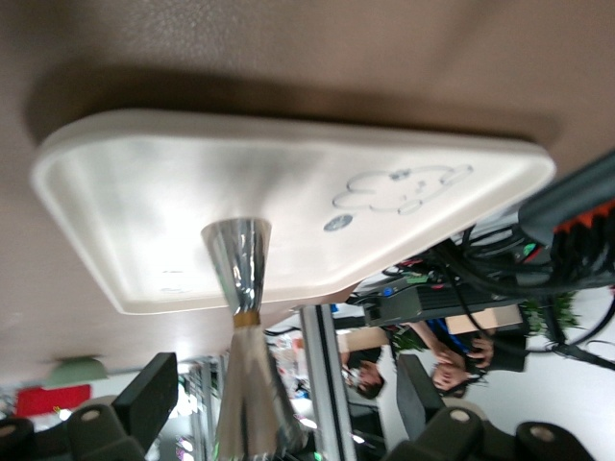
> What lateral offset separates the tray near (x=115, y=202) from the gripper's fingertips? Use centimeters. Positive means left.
7.3
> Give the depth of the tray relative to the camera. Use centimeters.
15.9
